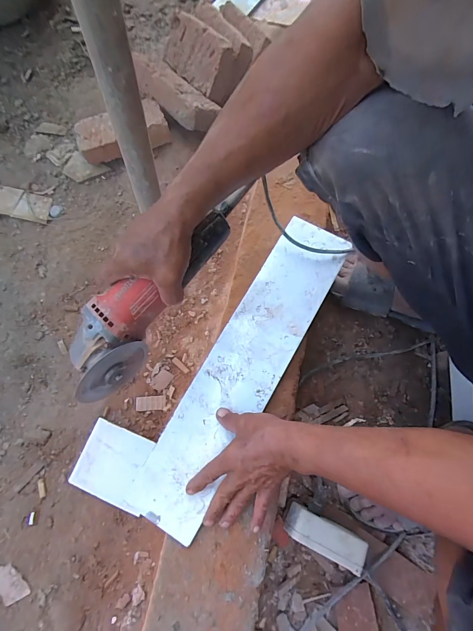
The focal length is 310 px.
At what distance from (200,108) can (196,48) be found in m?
0.172

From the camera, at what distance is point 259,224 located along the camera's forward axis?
1.779 feet

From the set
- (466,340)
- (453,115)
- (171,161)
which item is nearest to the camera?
(453,115)

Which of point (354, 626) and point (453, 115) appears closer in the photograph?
point (453, 115)

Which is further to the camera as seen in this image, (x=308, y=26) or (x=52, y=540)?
(x=52, y=540)

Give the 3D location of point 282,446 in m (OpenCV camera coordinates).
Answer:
(0.048, 0.139, 0.326)

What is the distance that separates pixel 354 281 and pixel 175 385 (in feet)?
1.193

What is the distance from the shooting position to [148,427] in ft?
1.718

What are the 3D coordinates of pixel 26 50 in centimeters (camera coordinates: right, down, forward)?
(-54.8, -68.8, 82.1)

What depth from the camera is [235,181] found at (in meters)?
0.302

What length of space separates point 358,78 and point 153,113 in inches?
21.98

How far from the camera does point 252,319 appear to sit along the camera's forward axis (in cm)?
47.5

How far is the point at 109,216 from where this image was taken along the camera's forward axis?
2.141ft

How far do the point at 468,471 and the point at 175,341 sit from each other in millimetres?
455

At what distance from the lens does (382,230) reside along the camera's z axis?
1.029ft

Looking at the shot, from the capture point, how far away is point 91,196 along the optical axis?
0.672 metres

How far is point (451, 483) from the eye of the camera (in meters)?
0.235

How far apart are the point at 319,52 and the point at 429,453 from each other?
31.9 centimetres

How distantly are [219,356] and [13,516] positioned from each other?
43.0 cm

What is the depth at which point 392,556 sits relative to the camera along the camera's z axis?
464mm

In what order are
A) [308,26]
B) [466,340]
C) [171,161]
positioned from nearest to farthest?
[308,26] → [466,340] → [171,161]

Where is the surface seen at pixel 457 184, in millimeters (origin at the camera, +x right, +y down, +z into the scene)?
(187, -111, 278)

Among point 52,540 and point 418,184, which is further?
point 52,540
